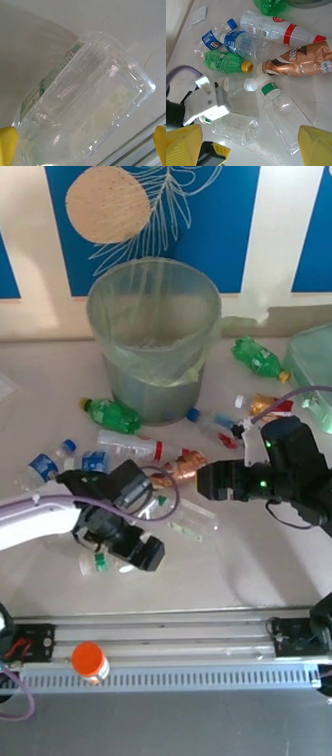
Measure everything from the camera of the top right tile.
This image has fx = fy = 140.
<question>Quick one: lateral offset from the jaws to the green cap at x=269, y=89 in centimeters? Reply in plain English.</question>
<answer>That's 3.9 cm to the right.</answer>
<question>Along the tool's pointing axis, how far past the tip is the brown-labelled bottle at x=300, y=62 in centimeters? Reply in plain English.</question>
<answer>Roughly 16.0 cm.</answer>
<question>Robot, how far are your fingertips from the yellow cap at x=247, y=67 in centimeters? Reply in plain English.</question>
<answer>23.8 cm.</answer>
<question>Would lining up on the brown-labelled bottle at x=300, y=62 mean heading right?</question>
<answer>Yes.</answer>
